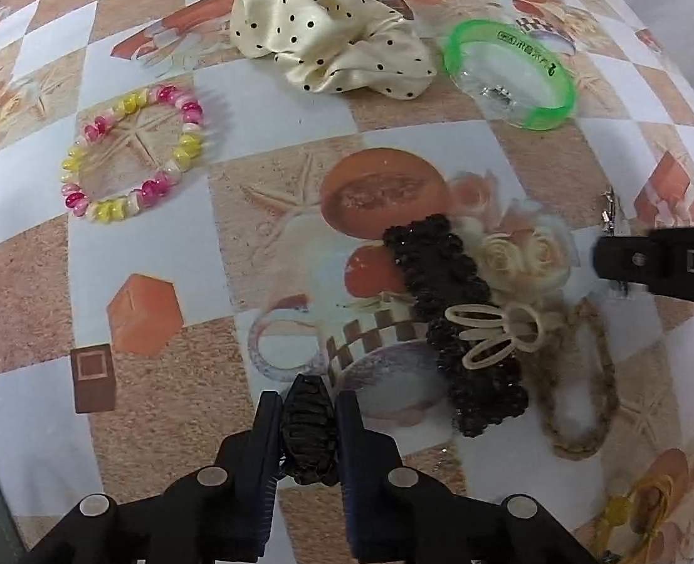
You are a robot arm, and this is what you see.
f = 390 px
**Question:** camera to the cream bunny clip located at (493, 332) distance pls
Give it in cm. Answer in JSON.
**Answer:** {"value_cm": 12.0}

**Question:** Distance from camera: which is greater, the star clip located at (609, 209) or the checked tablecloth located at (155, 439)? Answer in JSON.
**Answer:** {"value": "star clip"}

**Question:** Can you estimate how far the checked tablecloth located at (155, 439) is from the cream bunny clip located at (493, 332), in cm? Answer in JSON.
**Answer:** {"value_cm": 12.2}

